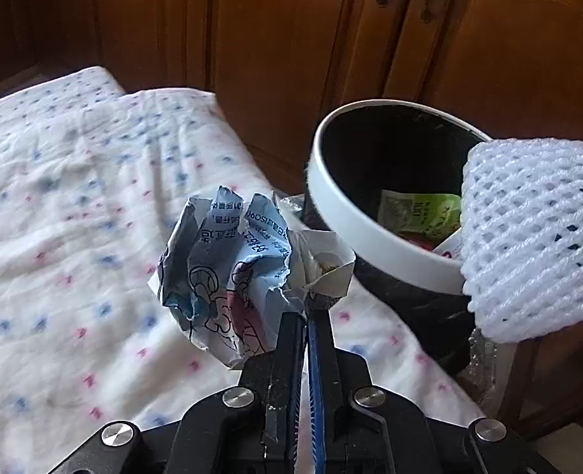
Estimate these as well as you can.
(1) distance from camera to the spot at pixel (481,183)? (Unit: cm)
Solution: 13.5 centimeters
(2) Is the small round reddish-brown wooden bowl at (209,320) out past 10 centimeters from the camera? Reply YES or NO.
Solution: no small round reddish-brown wooden bowl visible
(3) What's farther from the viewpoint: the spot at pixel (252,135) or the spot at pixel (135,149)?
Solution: the spot at pixel (252,135)
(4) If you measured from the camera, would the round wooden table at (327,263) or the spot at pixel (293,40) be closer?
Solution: no round wooden table visible
